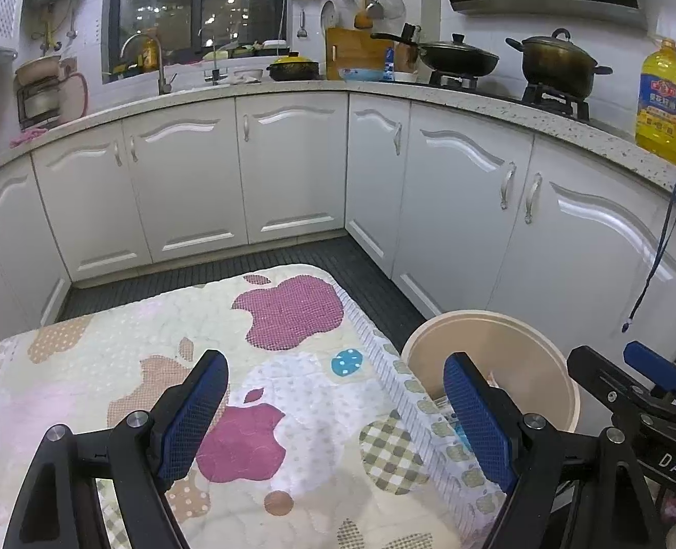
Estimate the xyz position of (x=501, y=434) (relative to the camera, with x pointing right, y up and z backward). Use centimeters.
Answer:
(4.3, -4.2, -6.8)

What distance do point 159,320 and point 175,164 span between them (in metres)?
0.978

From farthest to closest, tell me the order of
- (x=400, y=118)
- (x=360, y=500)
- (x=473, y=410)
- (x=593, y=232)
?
1. (x=400, y=118)
2. (x=593, y=232)
3. (x=360, y=500)
4. (x=473, y=410)

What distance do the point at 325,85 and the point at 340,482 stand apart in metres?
1.287

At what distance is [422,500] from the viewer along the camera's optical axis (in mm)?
185

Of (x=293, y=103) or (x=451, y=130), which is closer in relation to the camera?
(x=451, y=130)

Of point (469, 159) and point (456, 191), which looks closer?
point (469, 159)

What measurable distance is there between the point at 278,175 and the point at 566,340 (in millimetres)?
1181

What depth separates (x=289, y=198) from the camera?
135.7 cm

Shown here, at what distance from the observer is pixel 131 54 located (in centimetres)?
111.1

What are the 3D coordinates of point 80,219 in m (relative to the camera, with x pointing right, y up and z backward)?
(-1.084, 0.234, -0.995)

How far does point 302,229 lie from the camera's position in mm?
1459

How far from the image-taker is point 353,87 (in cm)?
107.9

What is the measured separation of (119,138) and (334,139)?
89.0cm

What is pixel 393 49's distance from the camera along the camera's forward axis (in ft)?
3.985

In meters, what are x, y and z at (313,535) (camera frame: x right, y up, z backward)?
(-0.017, -0.181, -0.163)

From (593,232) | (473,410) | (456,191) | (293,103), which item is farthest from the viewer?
(293,103)

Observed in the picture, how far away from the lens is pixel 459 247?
79.1 centimetres

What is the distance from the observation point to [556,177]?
1.540 ft

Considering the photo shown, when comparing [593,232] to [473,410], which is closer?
[473,410]

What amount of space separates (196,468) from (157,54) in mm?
1811

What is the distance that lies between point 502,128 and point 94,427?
81.9cm

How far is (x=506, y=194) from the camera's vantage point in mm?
600
